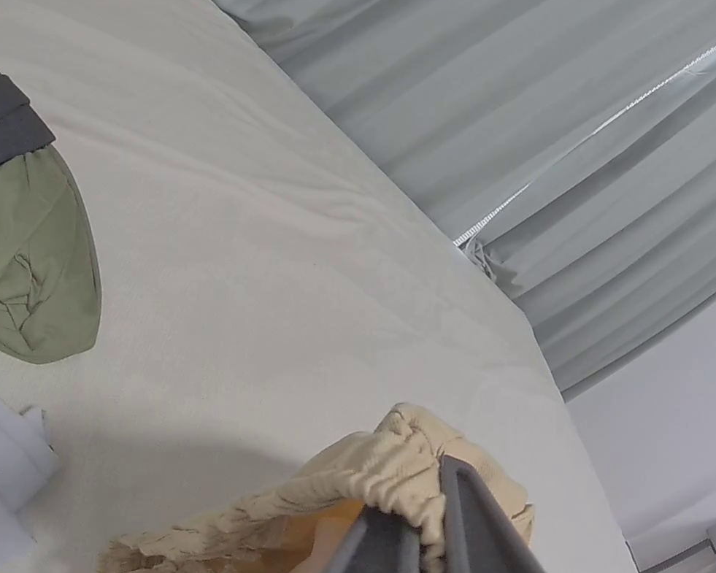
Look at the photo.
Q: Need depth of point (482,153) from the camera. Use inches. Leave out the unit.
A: 45.4
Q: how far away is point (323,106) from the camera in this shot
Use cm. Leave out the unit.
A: 106.7
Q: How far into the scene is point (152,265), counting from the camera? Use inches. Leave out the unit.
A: 12.4
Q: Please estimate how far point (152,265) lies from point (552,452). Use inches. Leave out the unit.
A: 35.0
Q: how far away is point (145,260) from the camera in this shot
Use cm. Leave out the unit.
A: 31.1
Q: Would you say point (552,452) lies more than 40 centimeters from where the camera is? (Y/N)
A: Y
